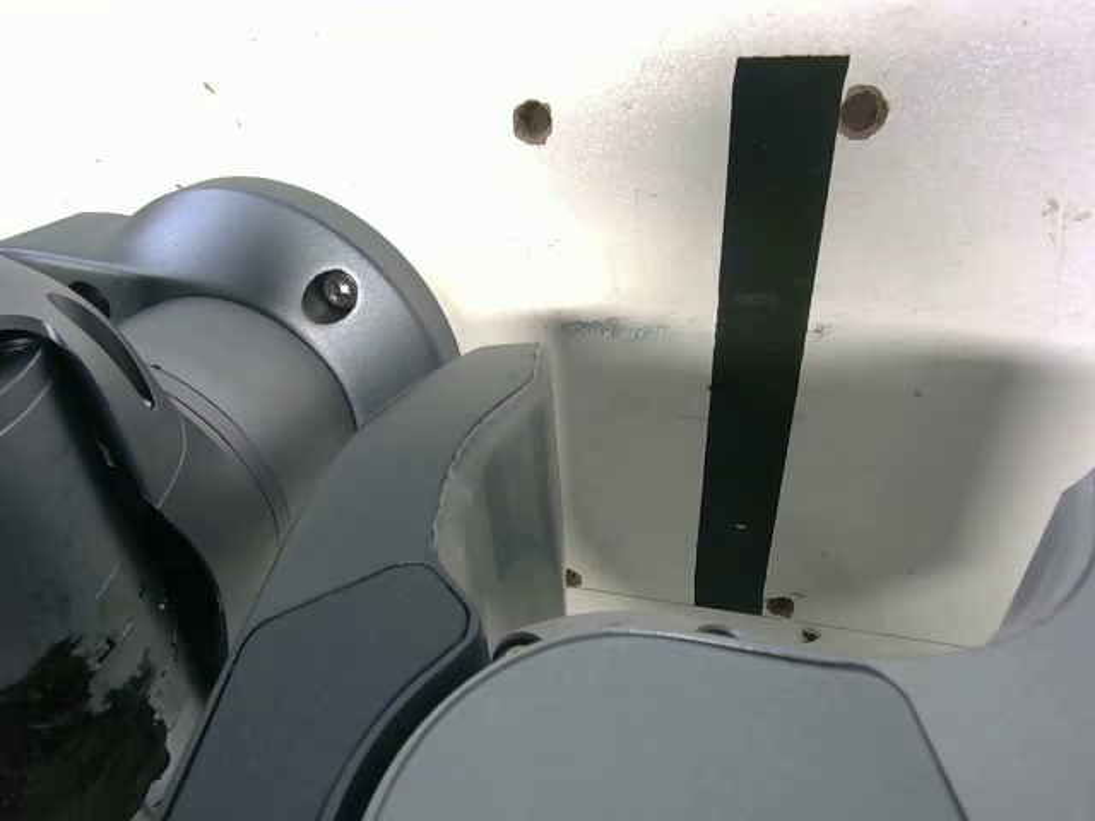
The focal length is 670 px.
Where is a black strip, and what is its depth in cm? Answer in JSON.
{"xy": [784, 110], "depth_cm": 12.9}
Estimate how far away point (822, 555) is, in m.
0.184
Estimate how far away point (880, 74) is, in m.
0.122
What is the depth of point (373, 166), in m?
0.156
